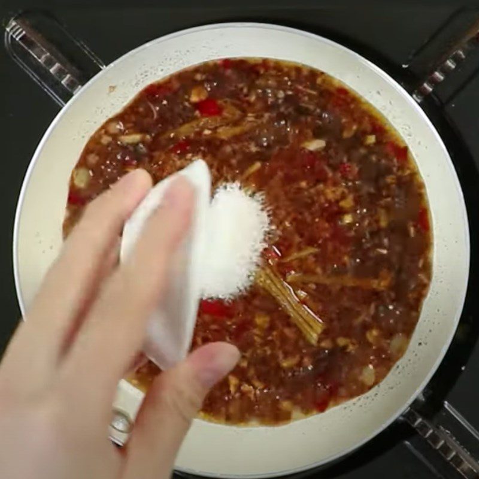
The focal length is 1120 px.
**Question:** Check whether the width of the white frying pan is under 20 cm.
**Answer:** no

**Question:** How long is the red chili piece seen at x=215, y=308 at its longest point in cm?
**Answer:** About 2.1 cm, I think.

**Question:** Find the true width of the red chili piece seen at x=215, y=308. In cm, please.
**Answer:** Approximately 1.1 cm.

**Question:** Need to know how long the pile of sugar is before moving on. In cm, please.
**Answer:** 6.5 cm.

